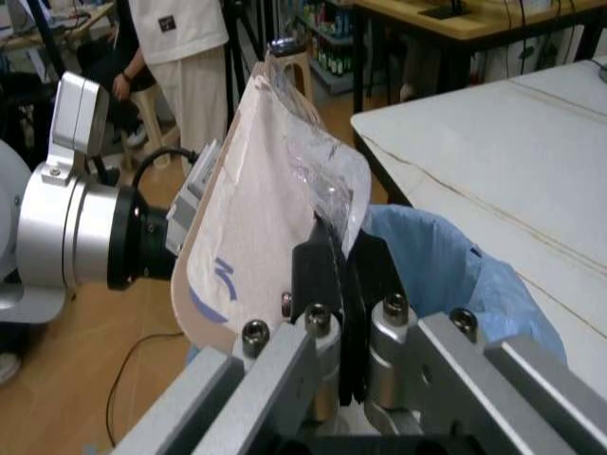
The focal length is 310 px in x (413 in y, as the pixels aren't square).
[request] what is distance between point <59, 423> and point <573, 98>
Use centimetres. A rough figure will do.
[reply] 170 cm
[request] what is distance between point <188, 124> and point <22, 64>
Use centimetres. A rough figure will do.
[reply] 193 cm
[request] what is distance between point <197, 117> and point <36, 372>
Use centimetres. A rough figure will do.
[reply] 106 cm
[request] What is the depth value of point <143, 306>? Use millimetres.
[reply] 1442 mm
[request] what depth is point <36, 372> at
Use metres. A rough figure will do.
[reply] 1.26 m
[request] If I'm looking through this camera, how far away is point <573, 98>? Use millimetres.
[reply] 635 mm
